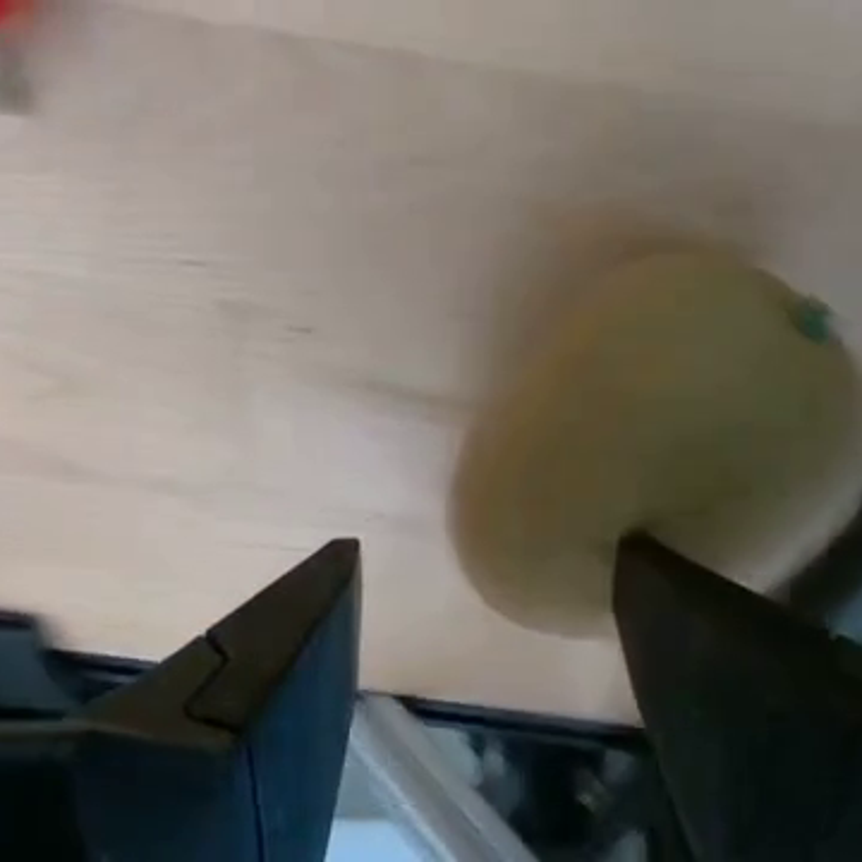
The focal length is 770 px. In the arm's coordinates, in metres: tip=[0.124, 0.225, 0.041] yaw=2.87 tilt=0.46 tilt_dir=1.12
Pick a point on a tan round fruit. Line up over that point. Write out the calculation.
Tan round fruit: at (659, 444)
Spot straight below the gripper: (486, 525)
Offset right in the picture ≈ 0.022 m
Offset up in the picture ≈ 0.015 m
Picture right, in the arm's axes = (cos(yaw), sin(yaw)) = (cos(2.87), sin(2.87)) = (-0.963, 0.268)
Picture up, in the arm's axes = (-sin(yaw), cos(yaw)) = (-0.268, -0.963)
Move = offset right × picture right + offset up × picture up = 0.022 × (-0.963, 0.268) + 0.015 × (-0.268, -0.963) = (-0.025, -0.009) m
Target = tip + move = (0.124, 0.225) + (-0.025, -0.009) = (0.099, 0.216) m
Length of the move = √((-0.025)² + (-0.009)²) = 0.027 m
Lined up to begin with (within 0.02 m)? 0.027 ≥ 0.02, so no
